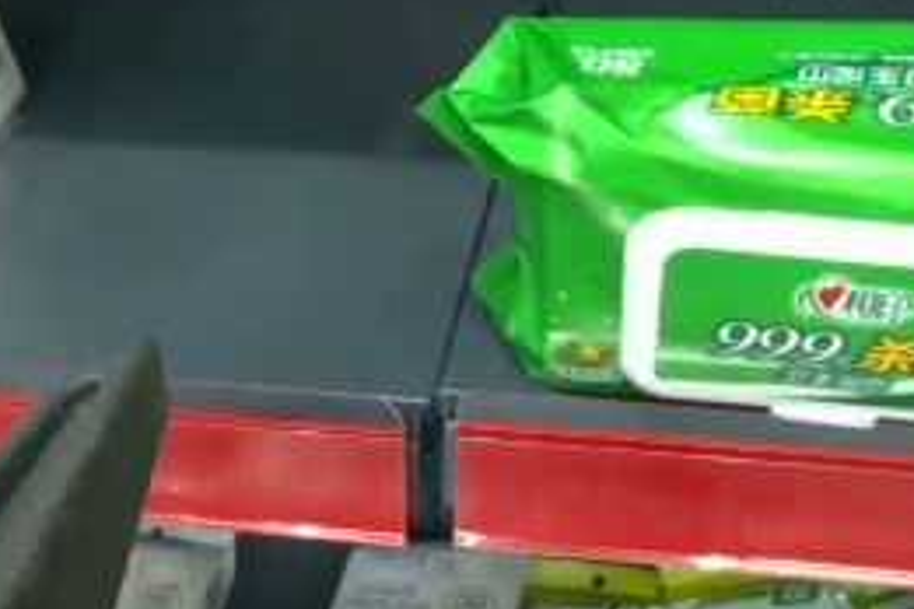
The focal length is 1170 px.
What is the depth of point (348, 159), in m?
0.46
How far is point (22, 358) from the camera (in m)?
0.37
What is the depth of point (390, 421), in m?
0.35
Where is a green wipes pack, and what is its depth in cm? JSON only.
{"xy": [845, 204], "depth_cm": 26.7}
